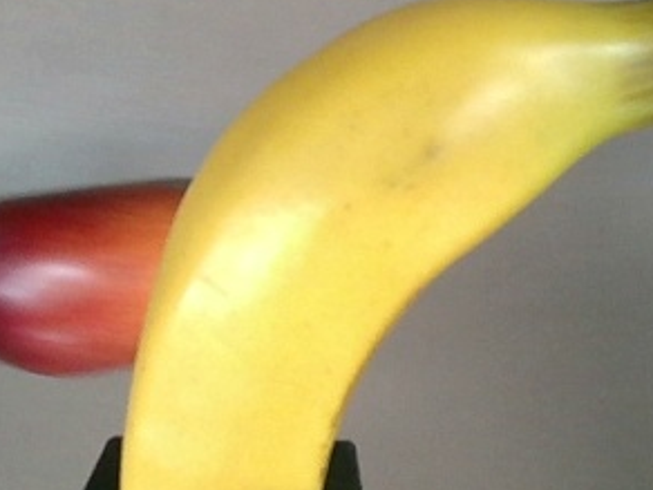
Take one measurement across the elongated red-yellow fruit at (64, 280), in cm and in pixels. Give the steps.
Physical size ≈ 6.1 cm
Endpoints: (55, 194), (75, 374)
Size in pixels = √((75 − 55)² + (374 − 194)²) = 181 px
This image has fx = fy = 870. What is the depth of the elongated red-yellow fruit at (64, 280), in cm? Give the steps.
Depth = focal length × physical size ÷ size in pixels = 870 × 6.1 ÷ 181 = 29.3 cm
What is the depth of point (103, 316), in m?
0.28
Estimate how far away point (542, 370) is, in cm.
32.1
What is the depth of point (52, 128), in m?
0.33
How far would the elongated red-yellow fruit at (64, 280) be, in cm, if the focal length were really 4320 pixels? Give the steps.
Depth = focal length × physical size ÷ size in pixels = 4320 × 6.1 ÷ 181 = 145.6 cm
